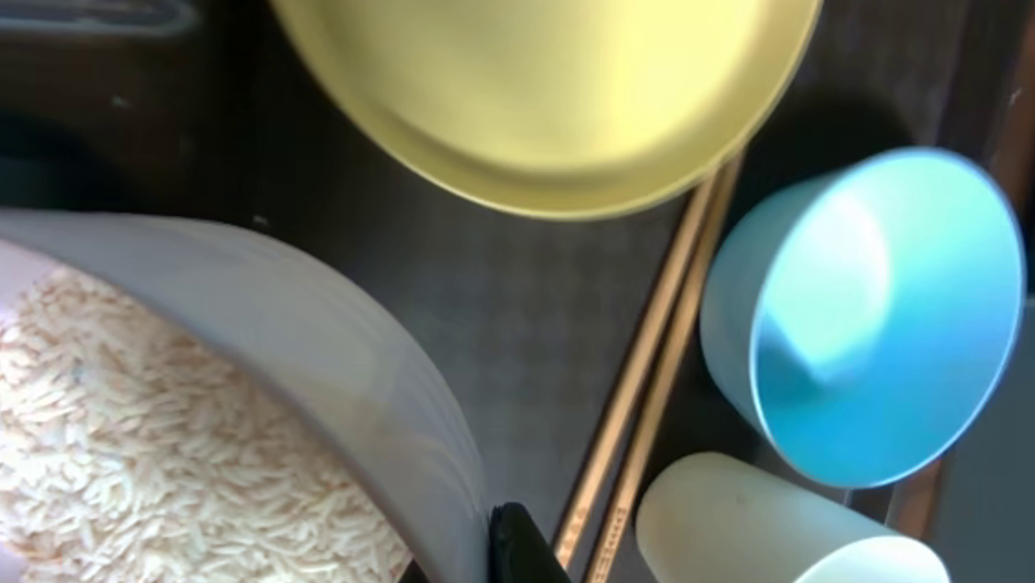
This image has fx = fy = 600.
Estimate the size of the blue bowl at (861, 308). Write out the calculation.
True size ≈ 11.8 cm
Opposite edges: (751, 420), (998, 191)
Apparent size = √((998 − 751)² + (420 − 191)²) = 337 px
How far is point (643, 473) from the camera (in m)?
0.246
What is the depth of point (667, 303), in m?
0.232
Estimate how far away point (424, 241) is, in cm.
20.2
